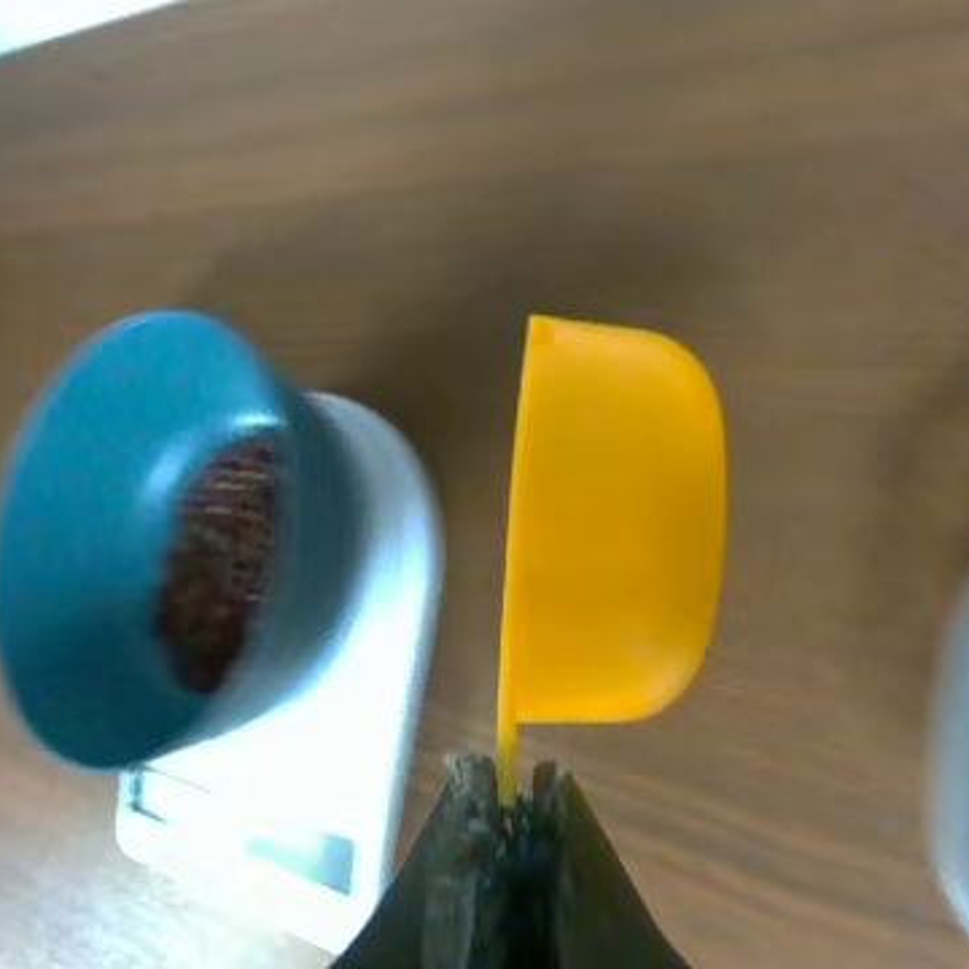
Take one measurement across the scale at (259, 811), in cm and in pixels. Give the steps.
Physical size ≈ 19.2 cm
Opposite edges: (229, 883), (426, 479)
Size in pixels = √((426 − 229)² + (883 − 479)²) = 449 px
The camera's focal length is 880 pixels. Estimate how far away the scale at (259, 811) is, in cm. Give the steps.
Depth = focal length × physical size ÷ size in pixels = 880 × 19.2 ÷ 449 = 37.6 cm
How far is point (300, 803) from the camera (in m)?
0.355
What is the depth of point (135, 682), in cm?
36.2
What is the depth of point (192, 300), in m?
0.486
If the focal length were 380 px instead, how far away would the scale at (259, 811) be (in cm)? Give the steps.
Depth = focal length × physical size ÷ size in pixels = 380 × 19.2 ÷ 449 = 16.2 cm
